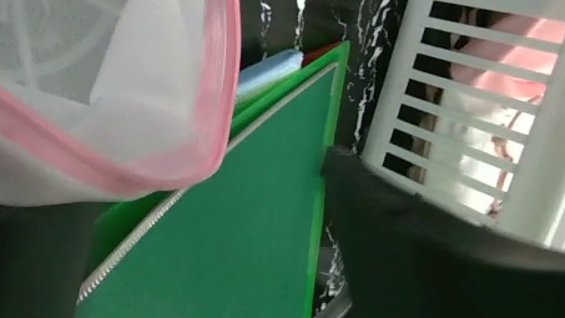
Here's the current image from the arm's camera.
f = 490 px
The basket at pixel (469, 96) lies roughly 11.6 inches from the fingertips.
